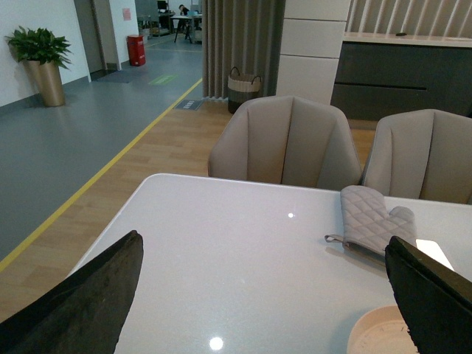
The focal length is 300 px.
Input: left or right of the jaws: the plate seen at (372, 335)
Output: Right.
Input: What's the vertical misalignment between the gripper heading and the plate, seen in the wrist cam (inches)?
Output: Down by 13.1in.
Input: Estimate how far from the lens the plate is. (Unit: inches)
Output: ~16.5in.
